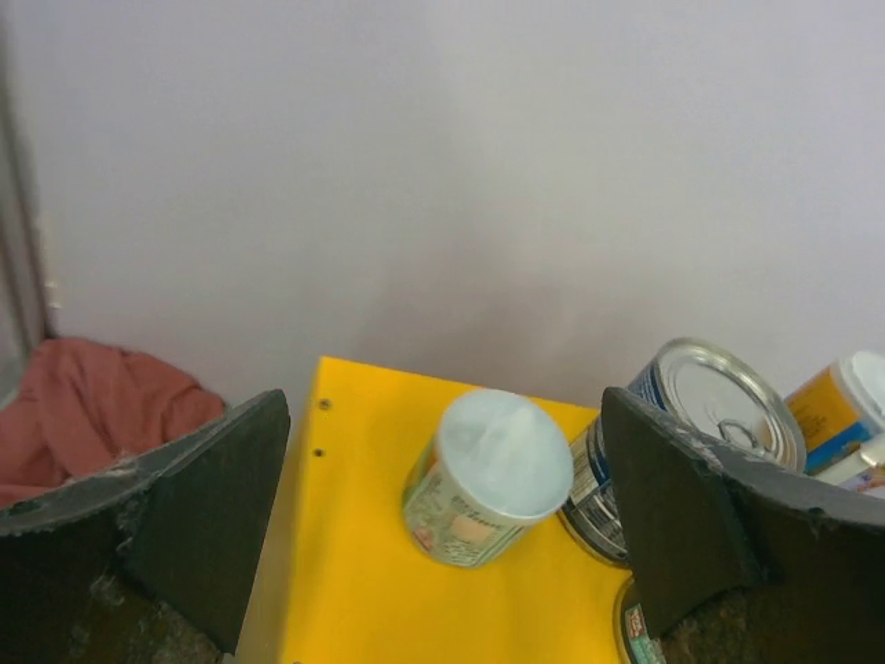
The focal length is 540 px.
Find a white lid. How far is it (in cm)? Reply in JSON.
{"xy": [502, 448], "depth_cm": 24.3}
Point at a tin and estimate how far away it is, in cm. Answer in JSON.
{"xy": [696, 381], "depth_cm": 27.2}
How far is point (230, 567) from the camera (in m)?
0.109
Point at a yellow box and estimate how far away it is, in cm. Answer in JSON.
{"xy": [346, 591], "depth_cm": 24.6}
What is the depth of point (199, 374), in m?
0.635
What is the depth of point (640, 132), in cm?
38.1
